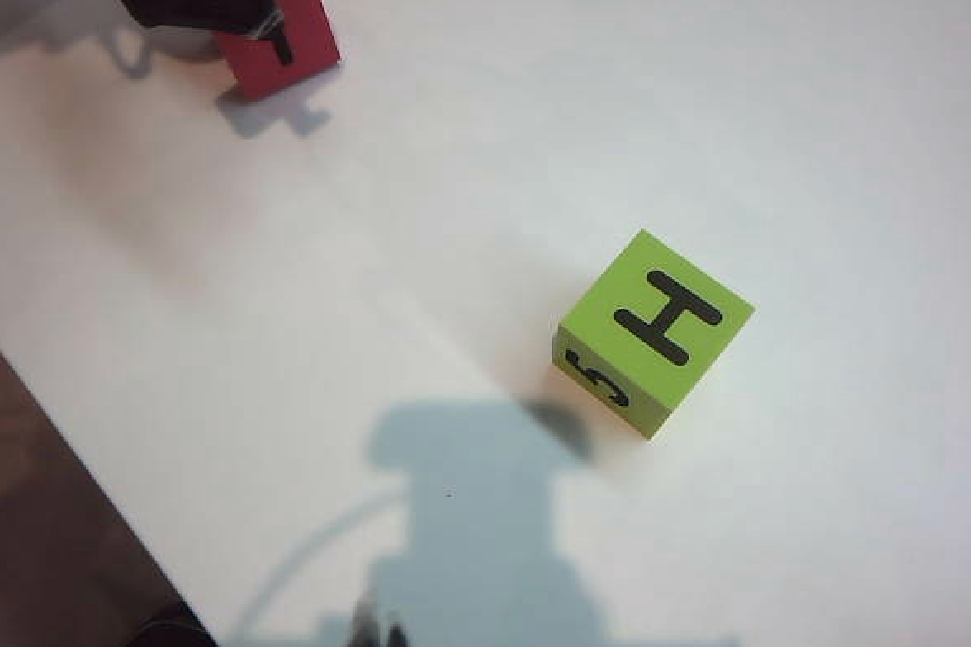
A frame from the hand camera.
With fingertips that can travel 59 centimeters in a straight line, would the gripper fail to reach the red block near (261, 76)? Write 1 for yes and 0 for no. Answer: 0
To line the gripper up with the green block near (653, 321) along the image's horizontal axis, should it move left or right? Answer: right
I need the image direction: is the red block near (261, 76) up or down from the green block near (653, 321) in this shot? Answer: up
